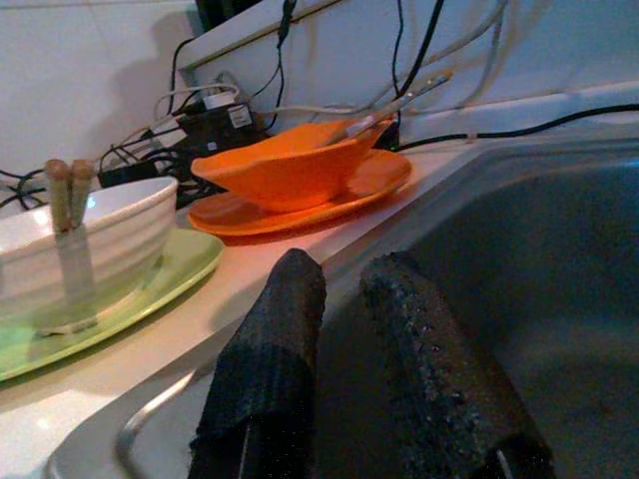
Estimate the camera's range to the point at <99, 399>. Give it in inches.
7.3 in.
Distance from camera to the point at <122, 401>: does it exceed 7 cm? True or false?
True.
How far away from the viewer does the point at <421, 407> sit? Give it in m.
0.061 m.
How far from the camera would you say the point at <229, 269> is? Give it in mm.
281 mm.
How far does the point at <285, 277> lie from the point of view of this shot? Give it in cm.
8.8 cm.
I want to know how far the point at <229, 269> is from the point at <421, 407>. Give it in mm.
234 mm.
